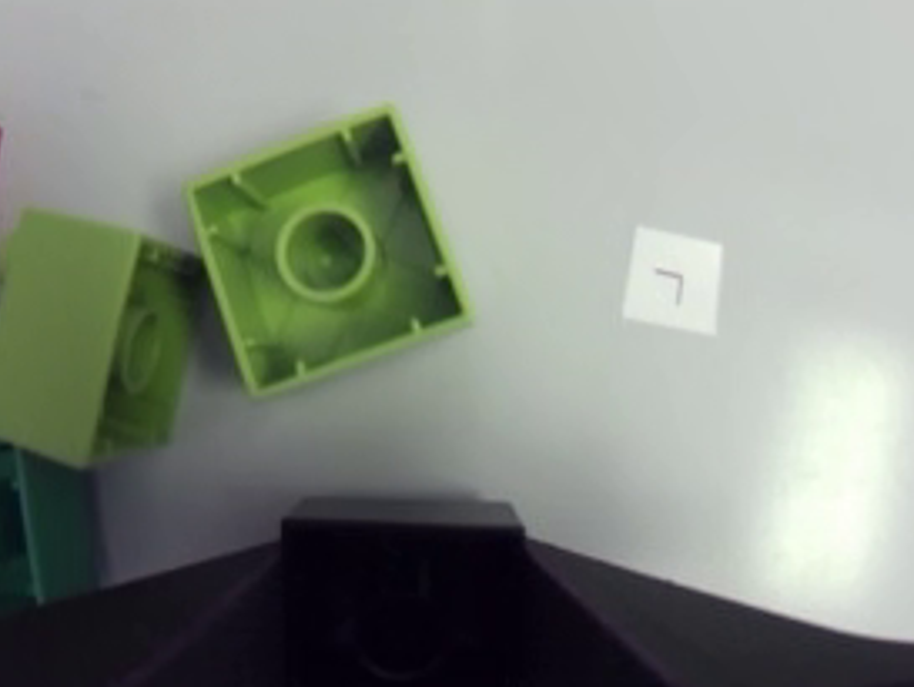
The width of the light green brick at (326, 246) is 0.031 m.
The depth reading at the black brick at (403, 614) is 0.098 m.
